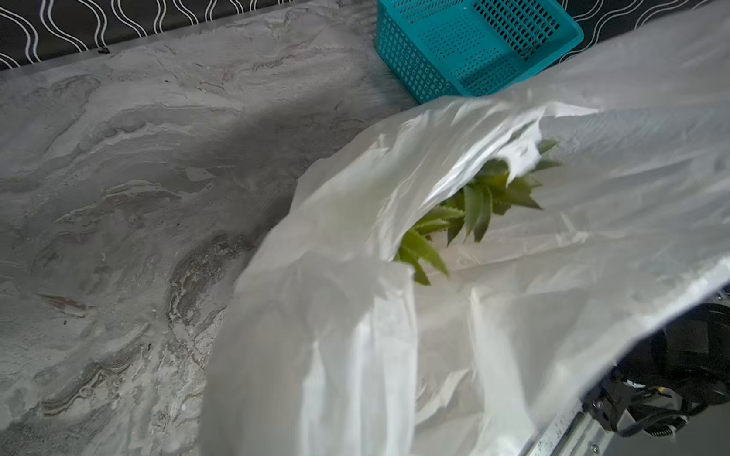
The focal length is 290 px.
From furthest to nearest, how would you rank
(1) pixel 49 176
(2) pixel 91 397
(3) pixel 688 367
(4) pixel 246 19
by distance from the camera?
(4) pixel 246 19 > (3) pixel 688 367 > (1) pixel 49 176 > (2) pixel 91 397

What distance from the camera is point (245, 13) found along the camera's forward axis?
478 millimetres

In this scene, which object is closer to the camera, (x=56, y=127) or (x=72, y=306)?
(x=72, y=306)

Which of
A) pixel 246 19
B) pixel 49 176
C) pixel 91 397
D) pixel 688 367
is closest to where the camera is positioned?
pixel 91 397

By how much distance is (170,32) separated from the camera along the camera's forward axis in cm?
42.4

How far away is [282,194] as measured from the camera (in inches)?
15.63

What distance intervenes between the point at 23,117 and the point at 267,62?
0.315m

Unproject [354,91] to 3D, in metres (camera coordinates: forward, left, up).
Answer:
(0.488, 0.018, 0.218)

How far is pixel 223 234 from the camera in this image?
0.360 m

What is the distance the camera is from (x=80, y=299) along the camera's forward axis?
300 millimetres

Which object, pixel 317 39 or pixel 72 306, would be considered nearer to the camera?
pixel 72 306

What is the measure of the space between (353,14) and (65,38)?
44.8 cm

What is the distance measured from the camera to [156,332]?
12.27 inches

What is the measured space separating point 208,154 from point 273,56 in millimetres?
199

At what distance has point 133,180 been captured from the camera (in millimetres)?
348

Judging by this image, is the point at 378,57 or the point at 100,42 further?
the point at 378,57

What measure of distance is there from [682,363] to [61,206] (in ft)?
2.460

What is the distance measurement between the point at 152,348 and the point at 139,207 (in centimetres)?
15.4

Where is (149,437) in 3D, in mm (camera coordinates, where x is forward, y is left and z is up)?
(287, 211, -191)

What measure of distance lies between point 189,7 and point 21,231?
1.181ft

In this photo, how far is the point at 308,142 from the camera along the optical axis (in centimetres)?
43.3

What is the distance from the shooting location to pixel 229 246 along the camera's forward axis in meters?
0.358

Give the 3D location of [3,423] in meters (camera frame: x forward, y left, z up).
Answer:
(0.260, 0.329, -0.167)
